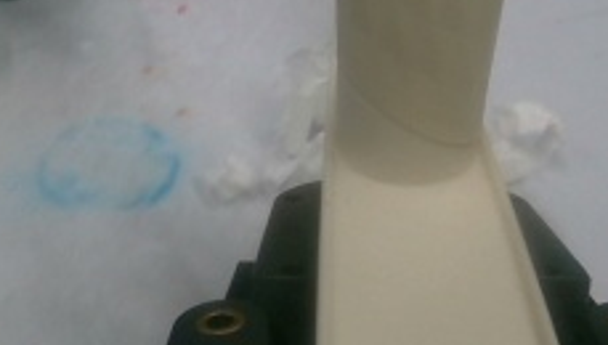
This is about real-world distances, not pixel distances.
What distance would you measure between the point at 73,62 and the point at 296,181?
109 mm

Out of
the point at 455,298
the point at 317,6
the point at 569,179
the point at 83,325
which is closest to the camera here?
the point at 455,298

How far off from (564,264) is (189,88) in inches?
7.43

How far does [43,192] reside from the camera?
0.670ft

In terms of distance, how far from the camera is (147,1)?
11.06 inches

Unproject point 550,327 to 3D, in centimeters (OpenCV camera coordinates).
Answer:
(3.2, 2.0, 7.1)

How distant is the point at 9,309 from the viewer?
0.574 feet

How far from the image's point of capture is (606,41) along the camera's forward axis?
0.298 m

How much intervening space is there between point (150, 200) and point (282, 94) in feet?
0.245

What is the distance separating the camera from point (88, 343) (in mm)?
169

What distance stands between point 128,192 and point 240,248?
4.5 cm

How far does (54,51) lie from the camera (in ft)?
0.830

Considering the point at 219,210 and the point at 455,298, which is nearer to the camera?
the point at 455,298

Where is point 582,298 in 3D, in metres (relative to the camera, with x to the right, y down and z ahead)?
(0.039, 0.018, 0.077)

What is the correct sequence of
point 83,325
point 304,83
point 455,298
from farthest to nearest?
1. point 304,83
2. point 83,325
3. point 455,298

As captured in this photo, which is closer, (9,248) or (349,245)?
(349,245)

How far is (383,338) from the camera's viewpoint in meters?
0.073

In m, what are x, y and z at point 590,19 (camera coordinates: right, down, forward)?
(0.157, -0.083, 0.309)

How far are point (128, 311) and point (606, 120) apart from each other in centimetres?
21.7

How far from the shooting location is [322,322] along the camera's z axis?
0.076 meters

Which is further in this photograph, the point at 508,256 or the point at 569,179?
the point at 569,179

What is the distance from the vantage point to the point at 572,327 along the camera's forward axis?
0.242ft

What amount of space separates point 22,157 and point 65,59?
0.180 ft
